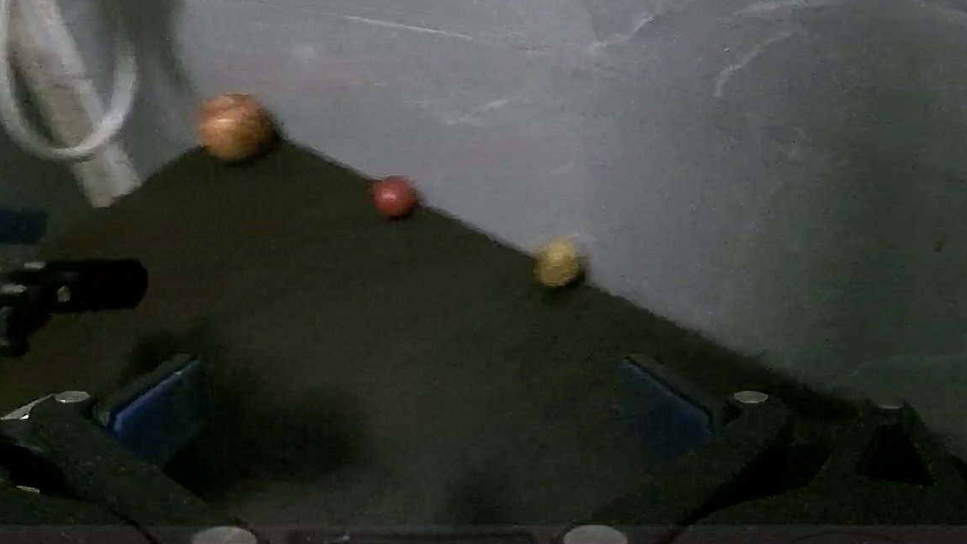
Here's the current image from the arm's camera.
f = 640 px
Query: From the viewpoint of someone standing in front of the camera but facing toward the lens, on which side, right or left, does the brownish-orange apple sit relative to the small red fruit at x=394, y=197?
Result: right
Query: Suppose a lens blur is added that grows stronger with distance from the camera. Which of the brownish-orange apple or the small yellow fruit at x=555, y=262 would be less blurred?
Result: the small yellow fruit
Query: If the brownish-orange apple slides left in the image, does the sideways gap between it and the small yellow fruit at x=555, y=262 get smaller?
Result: no
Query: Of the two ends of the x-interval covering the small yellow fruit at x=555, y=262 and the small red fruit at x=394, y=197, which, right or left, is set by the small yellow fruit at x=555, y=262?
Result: right
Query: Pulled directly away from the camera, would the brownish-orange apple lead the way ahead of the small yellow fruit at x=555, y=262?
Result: yes
